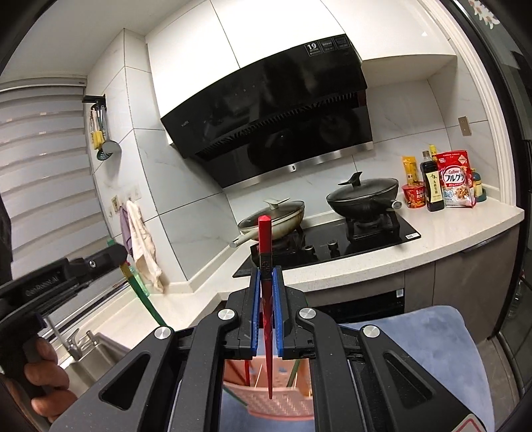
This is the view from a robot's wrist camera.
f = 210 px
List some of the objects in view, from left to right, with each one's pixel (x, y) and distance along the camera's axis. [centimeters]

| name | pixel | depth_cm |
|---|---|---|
| metal ladle | [109, 147] | 67.1 |
| white towel | [143, 247] | 77.5 |
| black range hood | [290, 109] | 72.2 |
| black gas stove | [342, 238] | 83.1 |
| black wok | [364, 201] | 67.6 |
| dark soy sauce bottle | [434, 201] | 68.2 |

